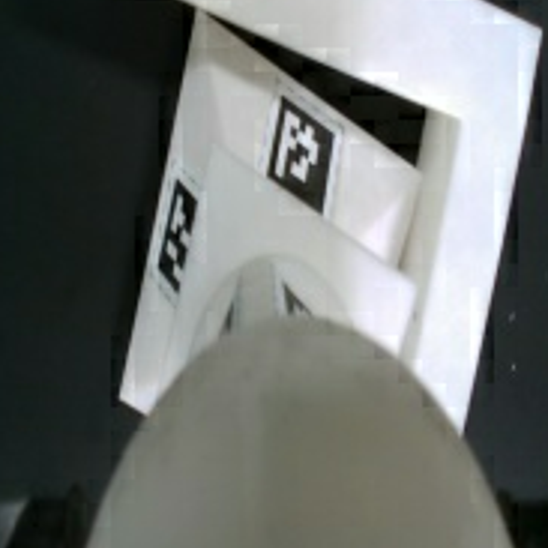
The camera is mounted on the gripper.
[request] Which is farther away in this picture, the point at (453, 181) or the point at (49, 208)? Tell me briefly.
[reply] It's the point at (49, 208).
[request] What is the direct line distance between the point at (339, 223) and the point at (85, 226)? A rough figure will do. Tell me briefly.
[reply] Best guess: 9 cm.
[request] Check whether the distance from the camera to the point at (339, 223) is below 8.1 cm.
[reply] no
